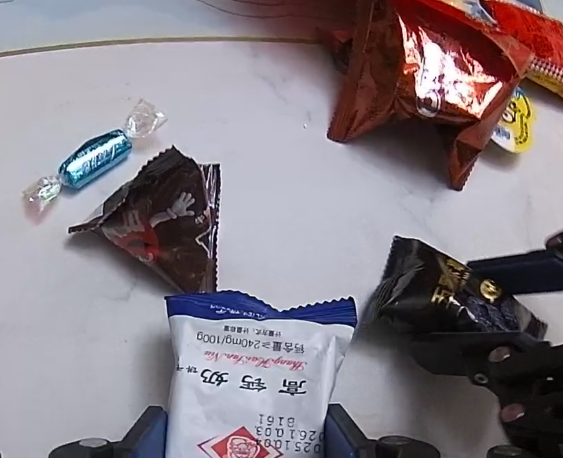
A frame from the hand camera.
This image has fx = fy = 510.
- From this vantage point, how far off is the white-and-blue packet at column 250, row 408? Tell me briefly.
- The camera is 144 millimeters from the white-and-blue packet at column 250, row 408.
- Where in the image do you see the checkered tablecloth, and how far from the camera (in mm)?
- This image doesn't seem to have a checkered tablecloth in it.
